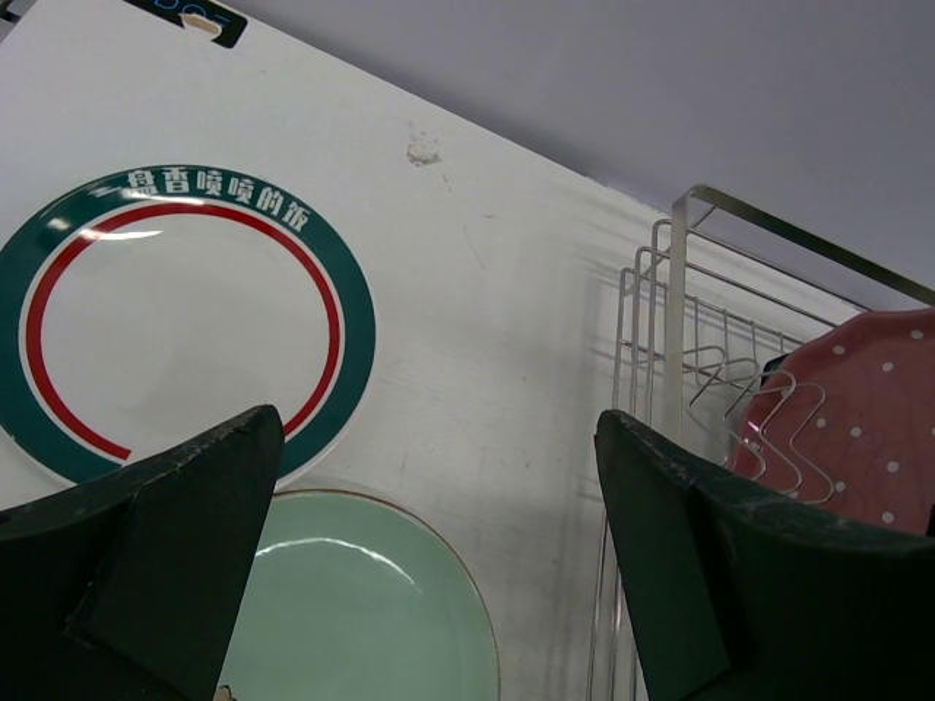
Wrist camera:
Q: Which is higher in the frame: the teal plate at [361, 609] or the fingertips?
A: the fingertips
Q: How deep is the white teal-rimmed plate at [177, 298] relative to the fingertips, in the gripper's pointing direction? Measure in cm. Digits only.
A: 15.1
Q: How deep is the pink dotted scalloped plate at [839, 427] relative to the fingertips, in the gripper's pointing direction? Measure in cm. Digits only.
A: 11.9
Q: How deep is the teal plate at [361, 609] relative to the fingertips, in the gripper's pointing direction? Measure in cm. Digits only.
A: 0.7
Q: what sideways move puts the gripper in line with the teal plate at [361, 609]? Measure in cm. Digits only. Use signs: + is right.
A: -4.6
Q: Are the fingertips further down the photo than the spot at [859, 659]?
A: no
